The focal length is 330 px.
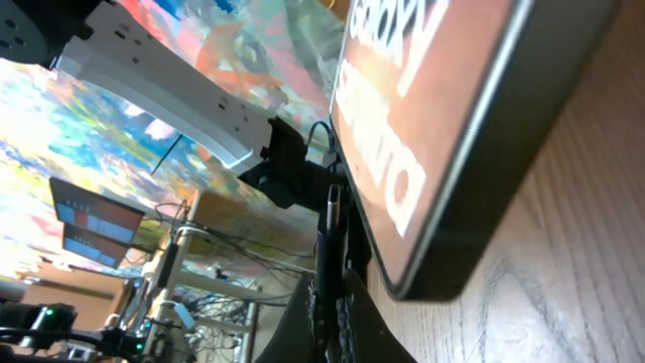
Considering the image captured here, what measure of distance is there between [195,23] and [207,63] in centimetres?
12.5

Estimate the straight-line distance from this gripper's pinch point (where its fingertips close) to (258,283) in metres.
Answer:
2.55

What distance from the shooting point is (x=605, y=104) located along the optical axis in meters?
0.24

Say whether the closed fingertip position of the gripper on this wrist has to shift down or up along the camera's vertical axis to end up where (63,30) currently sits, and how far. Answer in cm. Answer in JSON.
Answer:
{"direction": "up", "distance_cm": 14.6}

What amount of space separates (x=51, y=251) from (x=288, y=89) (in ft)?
8.68

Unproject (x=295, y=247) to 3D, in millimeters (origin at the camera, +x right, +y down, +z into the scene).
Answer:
(-145, 414, 2005)

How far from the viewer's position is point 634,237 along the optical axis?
20.2 centimetres

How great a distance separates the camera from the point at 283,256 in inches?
81.07

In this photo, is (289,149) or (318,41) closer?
(289,149)

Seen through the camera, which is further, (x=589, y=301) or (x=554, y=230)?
(x=554, y=230)

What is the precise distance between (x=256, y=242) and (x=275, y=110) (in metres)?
1.10

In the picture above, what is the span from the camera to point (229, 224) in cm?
187.3

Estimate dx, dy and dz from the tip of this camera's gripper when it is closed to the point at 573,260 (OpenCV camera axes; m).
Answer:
(0.177, 0.021, 0.129)

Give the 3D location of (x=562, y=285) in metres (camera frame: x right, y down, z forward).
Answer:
(0.168, 0.073, 0.224)

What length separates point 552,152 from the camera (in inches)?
10.39

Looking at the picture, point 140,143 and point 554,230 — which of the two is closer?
point 554,230

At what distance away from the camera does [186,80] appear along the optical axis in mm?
312

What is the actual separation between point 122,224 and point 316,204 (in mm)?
1421

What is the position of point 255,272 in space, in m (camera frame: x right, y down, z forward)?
(-0.491, 0.713, 2.509)

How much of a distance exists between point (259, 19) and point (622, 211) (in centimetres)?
88.3

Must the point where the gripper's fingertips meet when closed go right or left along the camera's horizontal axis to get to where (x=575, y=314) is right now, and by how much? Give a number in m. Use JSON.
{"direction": "right", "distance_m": 0.168}

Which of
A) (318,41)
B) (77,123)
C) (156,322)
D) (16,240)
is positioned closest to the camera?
(318,41)

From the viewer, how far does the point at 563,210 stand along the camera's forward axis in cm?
24.1

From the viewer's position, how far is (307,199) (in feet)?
1.39

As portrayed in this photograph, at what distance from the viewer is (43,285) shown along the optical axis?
331.5 cm

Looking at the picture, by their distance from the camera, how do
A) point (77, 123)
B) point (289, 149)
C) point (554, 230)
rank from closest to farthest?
point (554, 230) → point (289, 149) → point (77, 123)

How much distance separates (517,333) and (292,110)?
3.256 ft
